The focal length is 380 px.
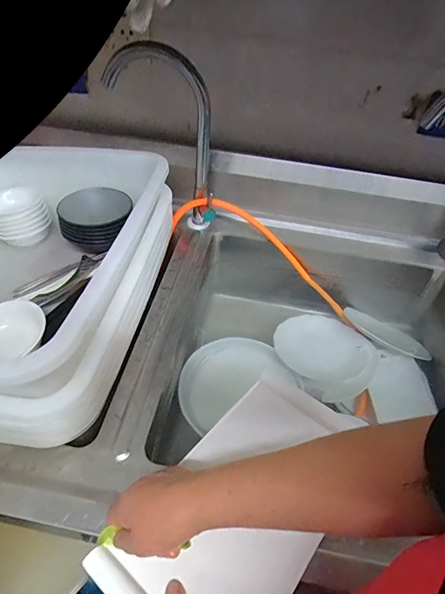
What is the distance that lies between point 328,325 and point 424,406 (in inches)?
9.13

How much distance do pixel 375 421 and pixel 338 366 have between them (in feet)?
0.38

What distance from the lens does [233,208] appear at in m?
0.77

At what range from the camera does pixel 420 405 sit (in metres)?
0.70

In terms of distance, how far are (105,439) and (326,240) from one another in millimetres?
597

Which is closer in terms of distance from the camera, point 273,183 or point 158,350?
point 158,350

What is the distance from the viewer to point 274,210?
841 mm

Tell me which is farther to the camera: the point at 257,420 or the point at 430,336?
the point at 430,336

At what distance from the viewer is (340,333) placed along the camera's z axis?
80.5 centimetres

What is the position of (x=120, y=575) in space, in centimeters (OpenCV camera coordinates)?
(-10.0, 27.1, 37.2)

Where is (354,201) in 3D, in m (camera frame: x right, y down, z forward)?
(0.277, -0.200, 0.800)

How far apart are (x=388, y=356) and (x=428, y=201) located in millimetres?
325

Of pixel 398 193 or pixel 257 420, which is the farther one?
pixel 398 193

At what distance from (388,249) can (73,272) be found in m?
0.64

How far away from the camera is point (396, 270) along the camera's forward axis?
81.9 centimetres

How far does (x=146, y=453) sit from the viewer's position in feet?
1.58

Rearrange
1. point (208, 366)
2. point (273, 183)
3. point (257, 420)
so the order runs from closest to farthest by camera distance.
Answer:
point (257, 420) → point (208, 366) → point (273, 183)

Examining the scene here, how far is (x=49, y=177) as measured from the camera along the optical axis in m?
0.76

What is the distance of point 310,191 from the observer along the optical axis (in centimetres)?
79.2

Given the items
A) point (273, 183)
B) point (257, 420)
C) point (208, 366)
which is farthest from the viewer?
point (273, 183)

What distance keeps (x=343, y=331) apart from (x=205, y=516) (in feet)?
1.86

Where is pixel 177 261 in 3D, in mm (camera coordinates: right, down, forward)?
(-87, -68, 732)

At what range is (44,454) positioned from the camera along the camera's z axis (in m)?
0.47
